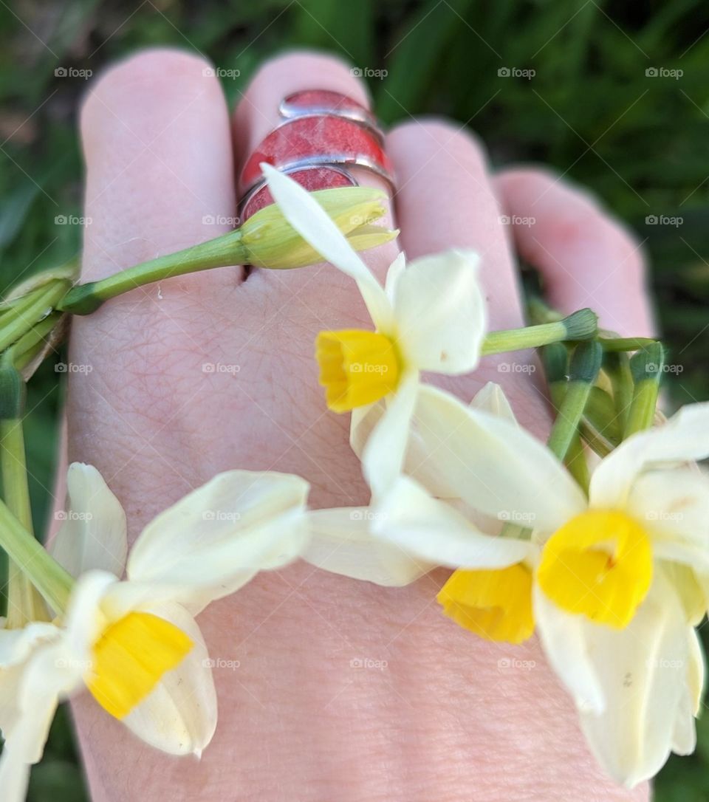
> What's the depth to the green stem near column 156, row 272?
Roughly 15.9 cm.
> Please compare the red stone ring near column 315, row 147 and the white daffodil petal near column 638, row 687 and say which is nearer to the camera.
The white daffodil petal.
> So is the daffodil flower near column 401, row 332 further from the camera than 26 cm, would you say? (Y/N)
N.
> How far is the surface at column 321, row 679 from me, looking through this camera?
Roughly 15.8 cm.
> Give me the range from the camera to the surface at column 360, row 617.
Roughly 16.0 cm.
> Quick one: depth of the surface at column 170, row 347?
Roughly 17.2 cm.
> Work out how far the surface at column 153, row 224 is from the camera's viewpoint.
Roughly 18.1 cm.
